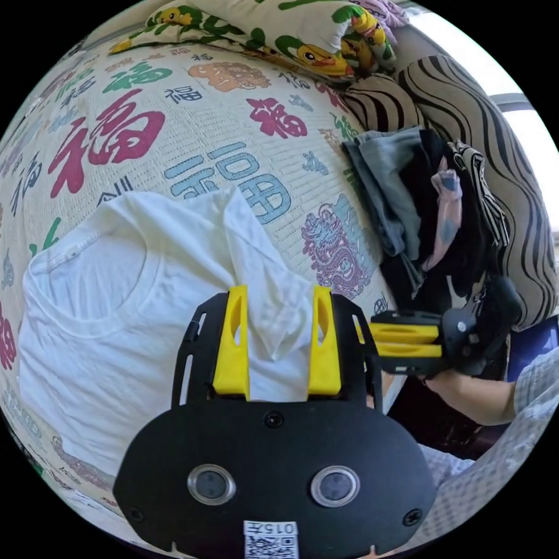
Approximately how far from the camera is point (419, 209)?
0.25m

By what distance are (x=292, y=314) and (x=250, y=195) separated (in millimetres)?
147

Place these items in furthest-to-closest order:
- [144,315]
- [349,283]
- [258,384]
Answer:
1. [349,283]
2. [258,384]
3. [144,315]

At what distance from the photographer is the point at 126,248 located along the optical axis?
0.426 ft

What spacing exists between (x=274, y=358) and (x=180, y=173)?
237mm

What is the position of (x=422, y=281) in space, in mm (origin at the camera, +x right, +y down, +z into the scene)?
(322, 3, 314)

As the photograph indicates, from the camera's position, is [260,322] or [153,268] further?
[260,322]

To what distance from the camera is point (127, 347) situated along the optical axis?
0.12 meters

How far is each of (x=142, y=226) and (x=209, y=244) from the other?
2.91 inches

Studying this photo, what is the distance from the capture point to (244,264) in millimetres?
179

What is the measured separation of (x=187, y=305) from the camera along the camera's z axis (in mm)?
155

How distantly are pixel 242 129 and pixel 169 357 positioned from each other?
0.30 meters

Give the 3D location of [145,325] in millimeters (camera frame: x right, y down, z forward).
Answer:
(-128, 43, 134)

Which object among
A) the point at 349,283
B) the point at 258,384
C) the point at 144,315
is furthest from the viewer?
the point at 349,283

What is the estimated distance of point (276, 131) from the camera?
22.1 cm

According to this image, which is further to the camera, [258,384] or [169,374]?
[258,384]

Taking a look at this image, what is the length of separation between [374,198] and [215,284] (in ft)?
0.98

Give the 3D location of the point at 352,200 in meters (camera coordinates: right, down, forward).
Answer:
(0.129, -0.142, 0.279)

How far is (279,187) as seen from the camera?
0.694ft

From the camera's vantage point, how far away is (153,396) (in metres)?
0.13

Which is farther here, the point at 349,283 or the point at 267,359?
the point at 349,283

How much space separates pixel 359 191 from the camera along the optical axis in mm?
294

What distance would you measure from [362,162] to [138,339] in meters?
0.43
